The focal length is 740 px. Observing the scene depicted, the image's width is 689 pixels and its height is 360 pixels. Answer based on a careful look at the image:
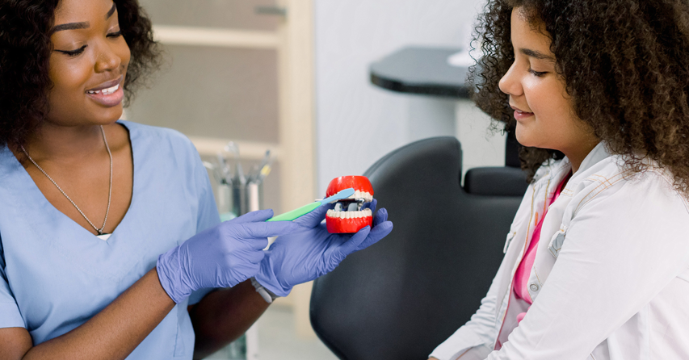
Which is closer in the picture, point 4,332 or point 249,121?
point 4,332

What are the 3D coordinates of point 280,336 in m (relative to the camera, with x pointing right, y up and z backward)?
(-0.24, -0.59, -2.79)

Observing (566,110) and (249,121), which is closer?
(566,110)

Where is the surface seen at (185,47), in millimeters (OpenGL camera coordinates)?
(-596, 497, -2766)

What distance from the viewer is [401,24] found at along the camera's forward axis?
2.50 metres

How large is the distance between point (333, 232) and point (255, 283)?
18 cm

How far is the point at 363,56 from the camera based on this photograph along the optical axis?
101 inches

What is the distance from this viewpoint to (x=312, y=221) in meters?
1.22

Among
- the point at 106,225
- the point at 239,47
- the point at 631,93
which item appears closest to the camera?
the point at 631,93

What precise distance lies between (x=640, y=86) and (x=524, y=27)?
0.17m

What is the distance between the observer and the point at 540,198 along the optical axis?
3.83ft

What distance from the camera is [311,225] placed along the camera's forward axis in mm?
1220

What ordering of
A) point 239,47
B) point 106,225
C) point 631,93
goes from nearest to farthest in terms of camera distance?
point 631,93, point 106,225, point 239,47

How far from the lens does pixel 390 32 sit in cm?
251

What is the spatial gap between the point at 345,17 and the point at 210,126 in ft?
2.33

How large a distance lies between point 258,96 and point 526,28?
1849 mm

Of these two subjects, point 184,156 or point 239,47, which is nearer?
point 184,156

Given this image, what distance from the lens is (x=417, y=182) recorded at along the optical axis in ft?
4.22

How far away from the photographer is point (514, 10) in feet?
3.44

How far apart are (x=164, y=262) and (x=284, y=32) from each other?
167 centimetres

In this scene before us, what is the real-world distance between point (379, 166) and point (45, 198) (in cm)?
54

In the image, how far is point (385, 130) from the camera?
2587mm

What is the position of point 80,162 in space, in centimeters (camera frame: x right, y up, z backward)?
(-43, 3, -119)
